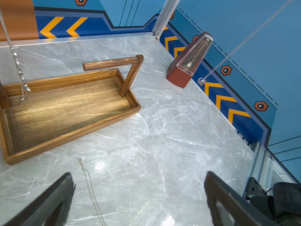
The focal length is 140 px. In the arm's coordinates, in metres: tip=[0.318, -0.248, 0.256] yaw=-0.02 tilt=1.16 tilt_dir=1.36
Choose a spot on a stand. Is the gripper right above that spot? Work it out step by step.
Stand: at (73, 136)
Going straight down, the gripper lands at: (92, 202)
Gap right in the image ≈ -0.065 m
Gap up in the image ≈ 0.109 m
Image right, in the arm's axes = (cos(yaw), sin(yaw)) = (cos(-0.02), sin(-0.02)) = (1.000, -0.020)
Image up, in the arm's axes = (-sin(yaw), cos(yaw)) = (0.020, 1.000)
Move = gap right × image right + gap up × image up = -0.065 × (1.000, -0.020) + 0.109 × (0.020, 1.000) = (-0.063, 0.110) m
Target = tip + move = (0.318, -0.248) + (-0.063, 0.110) = (0.255, -0.138) m
Distance to move = √((-0.063)² + 0.110²) = 0.127 m
Lined up (within 0.02 m)? 0.127 ≥ 0.02, so no
